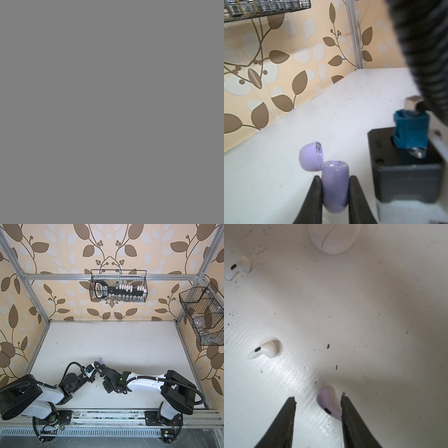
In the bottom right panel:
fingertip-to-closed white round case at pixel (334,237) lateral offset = 1.7 cm to the right
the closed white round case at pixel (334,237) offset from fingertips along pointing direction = 7.7 cm
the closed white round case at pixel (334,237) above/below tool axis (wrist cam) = 10.8 cm up
